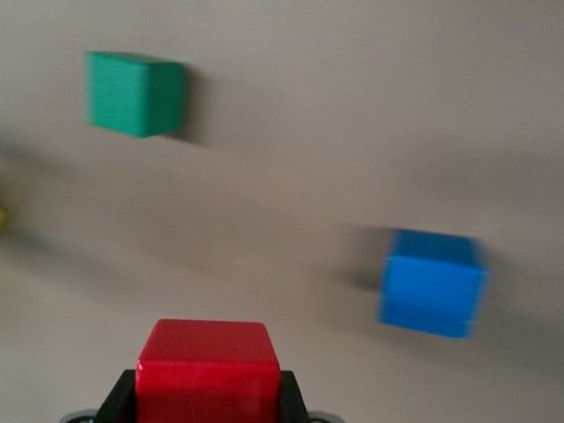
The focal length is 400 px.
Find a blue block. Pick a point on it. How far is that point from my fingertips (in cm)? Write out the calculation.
Where the fingertips would meet: at (211, 392), depth ≈ 16.4 cm
Blue block: at (435, 276), depth ≈ 23.0 cm
Ahead = object depth - fingertip depth = 23.0 - 16.4 = 6.6 cm
Right of the fingertips ≈ 12.6 cm
Down from the fingertips ≈ -4.3 cm
Distance = √(ahead² + right² + down²) = √(6.6² + 12.6² + (-4.3)²) = 14.9 cm
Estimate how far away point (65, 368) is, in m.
0.519
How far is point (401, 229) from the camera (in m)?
0.273
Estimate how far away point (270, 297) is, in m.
0.341
